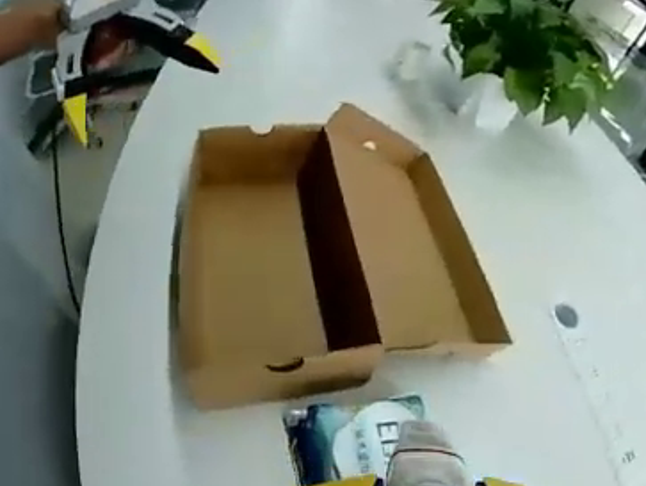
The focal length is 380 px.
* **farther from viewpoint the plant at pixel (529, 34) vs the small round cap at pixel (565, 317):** plant
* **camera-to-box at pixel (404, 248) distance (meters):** 0.40
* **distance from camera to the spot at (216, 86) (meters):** 0.65
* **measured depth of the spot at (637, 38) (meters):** 3.57
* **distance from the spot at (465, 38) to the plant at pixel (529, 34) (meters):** 0.12
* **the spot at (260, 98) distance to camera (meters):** 0.63
